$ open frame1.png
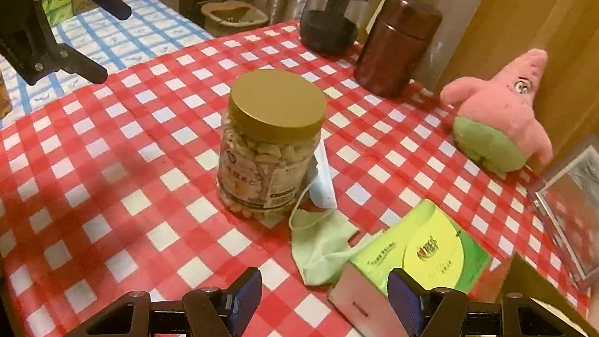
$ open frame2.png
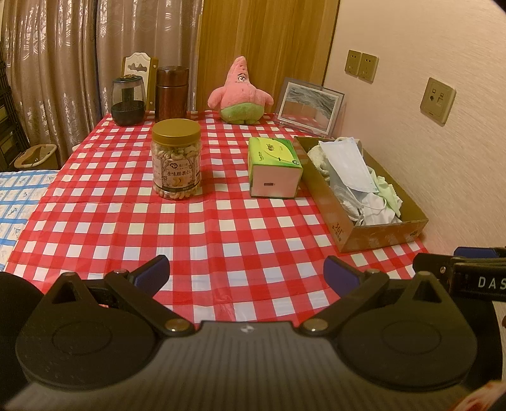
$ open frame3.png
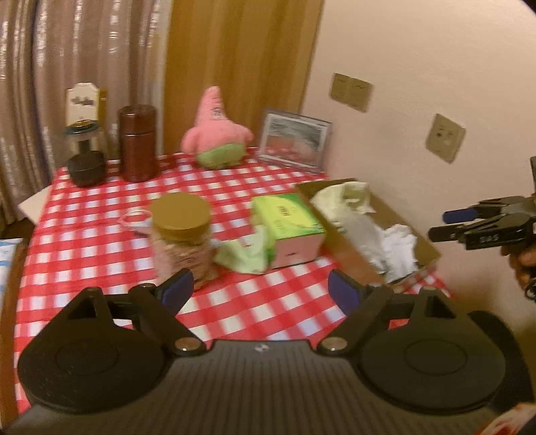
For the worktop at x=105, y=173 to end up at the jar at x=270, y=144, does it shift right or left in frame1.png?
Right
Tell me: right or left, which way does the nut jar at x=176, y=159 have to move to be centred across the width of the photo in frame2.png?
Right
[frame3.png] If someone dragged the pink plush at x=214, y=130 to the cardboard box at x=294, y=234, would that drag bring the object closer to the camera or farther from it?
Closer
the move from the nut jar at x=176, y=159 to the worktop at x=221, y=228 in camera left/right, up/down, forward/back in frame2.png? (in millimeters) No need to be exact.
Right 82 mm, then down 123 mm, then forward 6 mm
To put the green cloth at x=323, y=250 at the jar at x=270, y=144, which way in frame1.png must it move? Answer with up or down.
Up
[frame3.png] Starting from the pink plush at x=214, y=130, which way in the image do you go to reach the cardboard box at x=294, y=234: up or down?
Down
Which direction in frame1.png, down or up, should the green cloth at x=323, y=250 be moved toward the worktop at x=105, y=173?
Up
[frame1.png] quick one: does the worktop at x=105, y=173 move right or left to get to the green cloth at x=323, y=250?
Right
